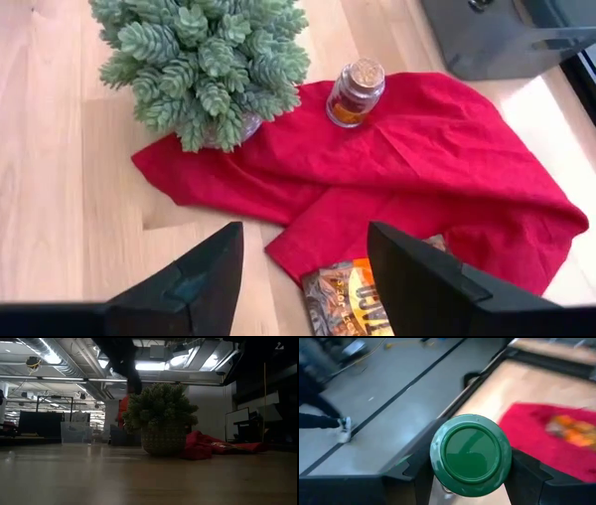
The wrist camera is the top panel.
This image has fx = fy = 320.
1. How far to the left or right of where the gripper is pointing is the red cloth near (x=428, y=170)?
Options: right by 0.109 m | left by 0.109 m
right by 0.109 m
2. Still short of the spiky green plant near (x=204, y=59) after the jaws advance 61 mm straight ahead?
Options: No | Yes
Yes
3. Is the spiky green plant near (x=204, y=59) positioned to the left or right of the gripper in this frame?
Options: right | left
left
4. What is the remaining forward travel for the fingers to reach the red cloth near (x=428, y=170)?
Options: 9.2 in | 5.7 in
5.7 in
